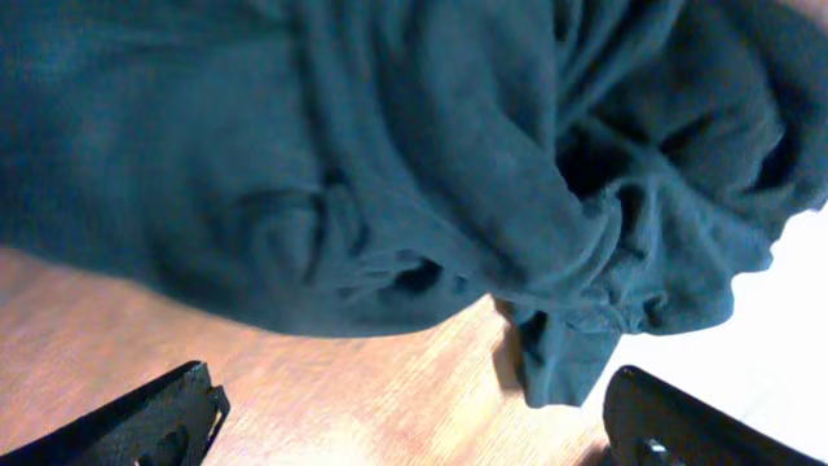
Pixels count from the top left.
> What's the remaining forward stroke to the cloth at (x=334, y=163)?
12.1 centimetres forward.
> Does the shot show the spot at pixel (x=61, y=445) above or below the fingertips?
The spot at pixel (x=61, y=445) appears below the fingertips in the shot.
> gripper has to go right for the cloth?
no
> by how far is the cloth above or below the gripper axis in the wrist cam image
Estimate: 1.8 centimetres up.
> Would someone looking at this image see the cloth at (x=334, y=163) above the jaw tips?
Yes.
